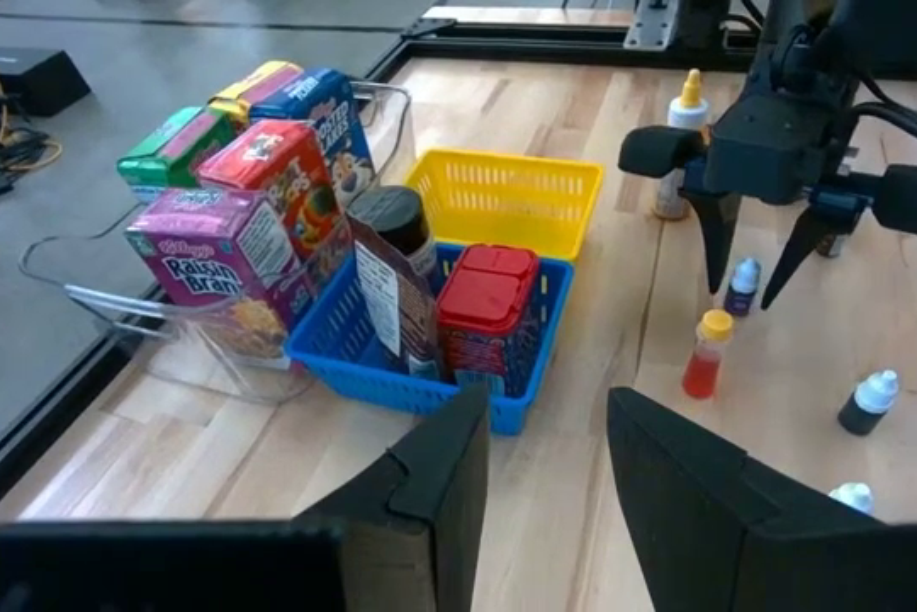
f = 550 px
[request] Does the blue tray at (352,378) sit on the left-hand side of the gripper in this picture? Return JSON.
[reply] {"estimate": true}
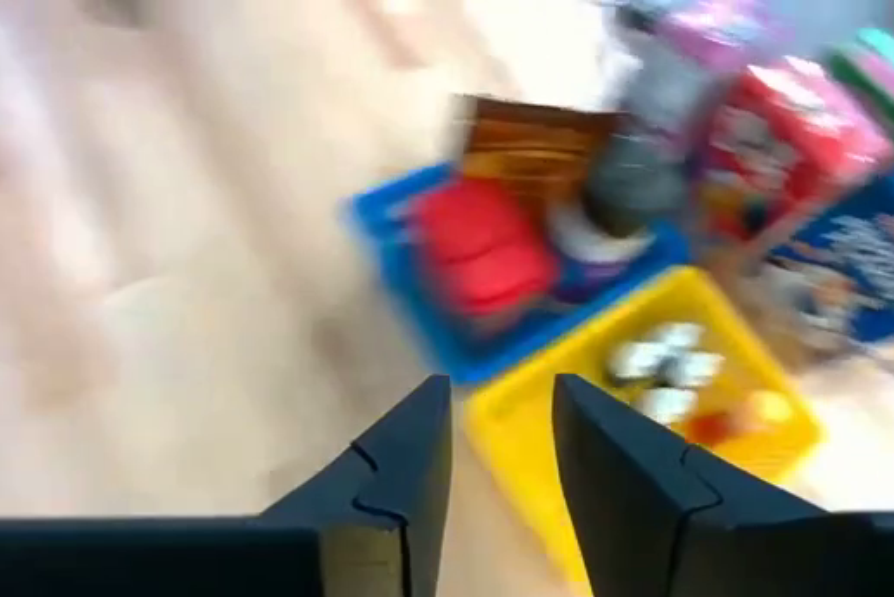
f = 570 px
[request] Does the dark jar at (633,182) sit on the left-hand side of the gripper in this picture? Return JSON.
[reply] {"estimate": false}
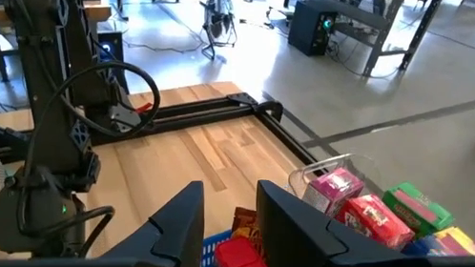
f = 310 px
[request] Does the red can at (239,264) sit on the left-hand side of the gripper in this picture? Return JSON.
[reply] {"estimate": false}
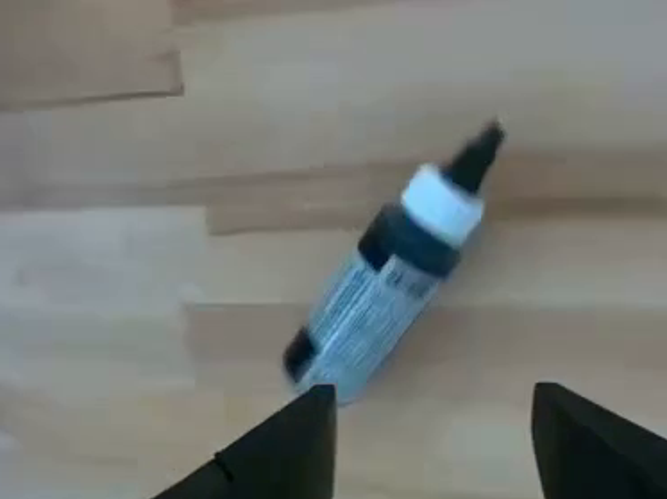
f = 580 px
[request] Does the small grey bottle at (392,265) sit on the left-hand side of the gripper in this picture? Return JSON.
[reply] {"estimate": true}
